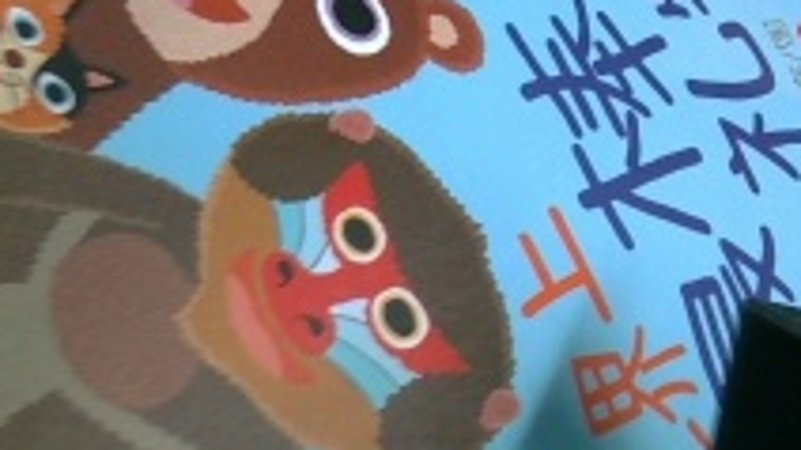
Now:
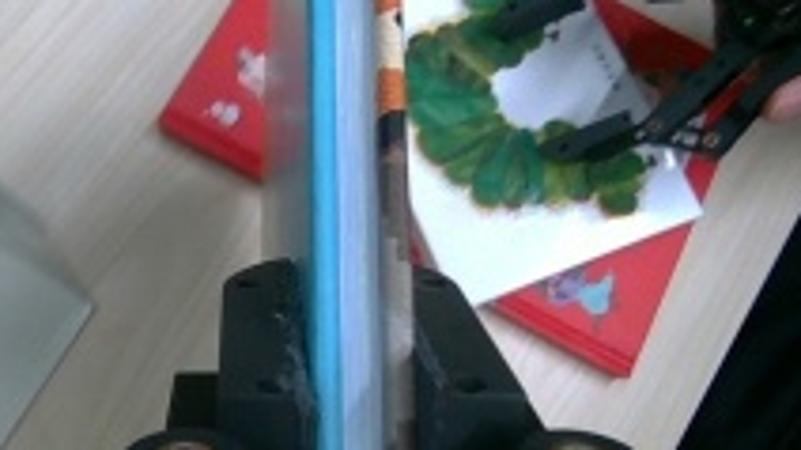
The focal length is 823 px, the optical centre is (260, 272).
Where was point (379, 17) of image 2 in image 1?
moved
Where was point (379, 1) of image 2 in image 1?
moved
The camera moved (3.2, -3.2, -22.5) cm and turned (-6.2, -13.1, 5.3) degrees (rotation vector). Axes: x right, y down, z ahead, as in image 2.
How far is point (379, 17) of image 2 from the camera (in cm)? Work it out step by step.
Match in image 1: it moved, so can't triangulate
Depth by eye: about 8.9 cm
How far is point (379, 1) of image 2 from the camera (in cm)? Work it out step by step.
Match in image 1: it moved, so can't triangulate
Depth by eye: about 9.0 cm
